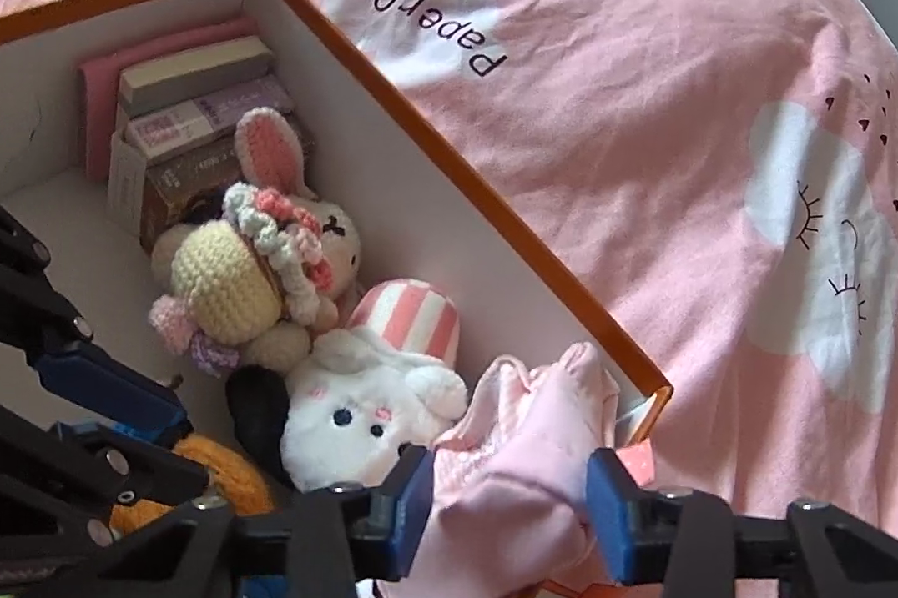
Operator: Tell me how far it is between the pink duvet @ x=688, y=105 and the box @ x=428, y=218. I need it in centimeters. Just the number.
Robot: 21.2
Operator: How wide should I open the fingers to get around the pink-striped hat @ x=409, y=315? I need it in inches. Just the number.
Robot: 1.8
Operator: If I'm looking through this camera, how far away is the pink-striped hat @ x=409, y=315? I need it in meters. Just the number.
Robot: 0.268
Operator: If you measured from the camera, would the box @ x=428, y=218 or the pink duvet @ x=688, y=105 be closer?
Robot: box
